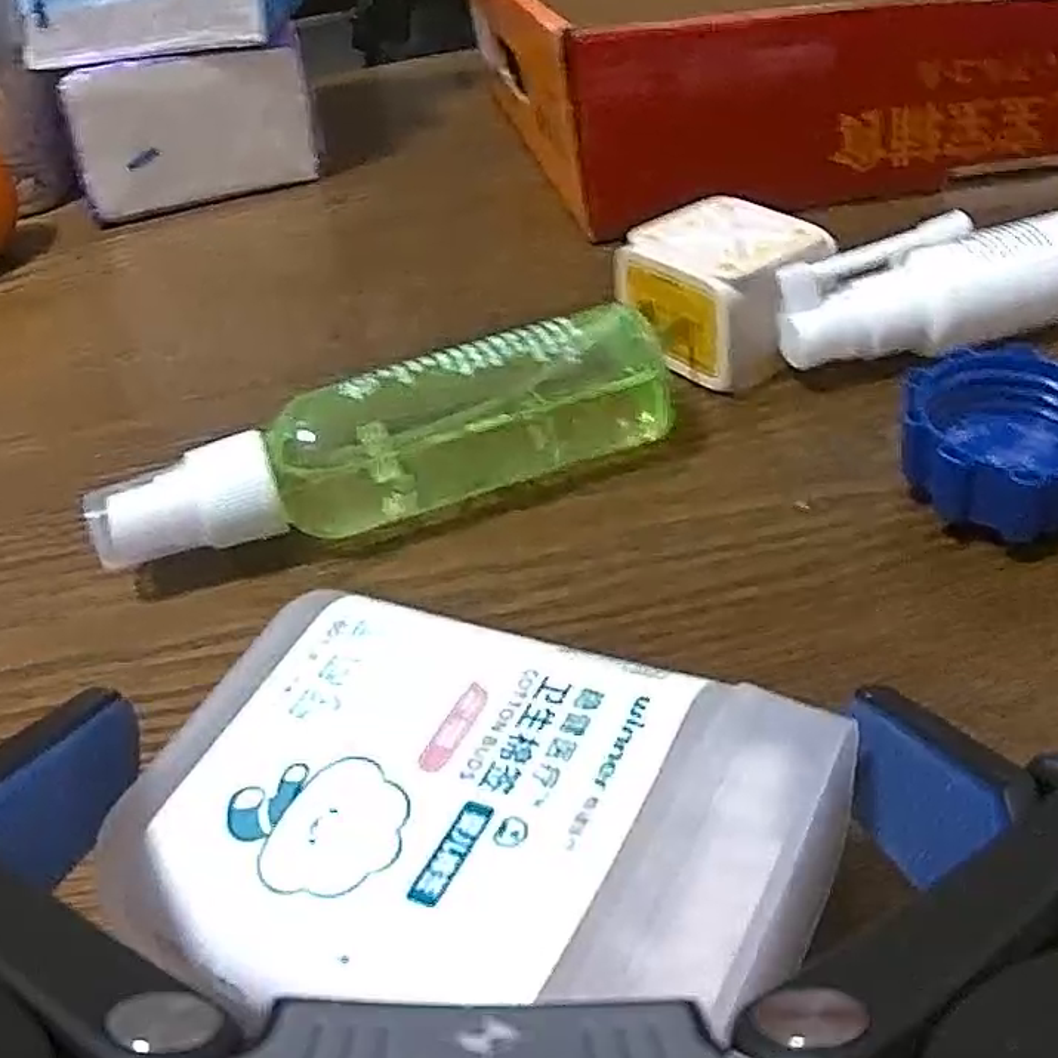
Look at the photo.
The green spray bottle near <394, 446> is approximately 3 centimeters in width.
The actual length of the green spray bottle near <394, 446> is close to 13 centimeters.
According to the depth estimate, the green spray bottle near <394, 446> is 23 centimeters from the camera.
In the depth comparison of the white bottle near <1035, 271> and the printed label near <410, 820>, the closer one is the printed label.
